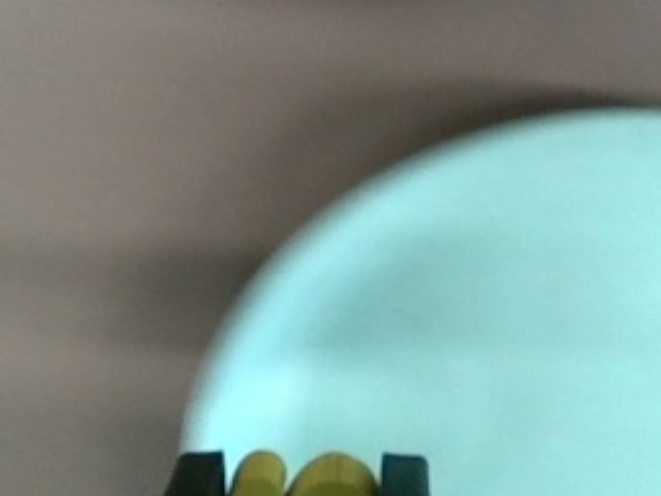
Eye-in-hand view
Give the depth of the spot at [145, 295] relative to the camera. Report lengths in centimeters. -> 25.3 cm
Estimate the distance that separates the spot at [559, 264] and the spot at [145, 295]. Report lengths in centimeters. -> 10.2 cm
Report the depth value at the spot at [179, 352]. Report lengths in centimeters. -> 26.0 cm
what depth is the spot at [559, 264] at
Report lengths in centimeters. -> 23.8 cm
What's the depth of the spot at [478, 112] in this frame? Report lengths in centimeters. -> 22.6 cm
When you look at this photo, can you tell me which of the two, the spot at [388, 122] or the spot at [63, 414], is positioned farther away from the camera that took it? -> The spot at [63, 414]
Estimate how far from the lens the spot at [411, 96] is. Report lengths in centimeters. -> 22.5 cm
Length of the straight line joining the spot at [478, 112] and the spot at [388, 122]? Report lengths in centimeters. -> 2.1 cm
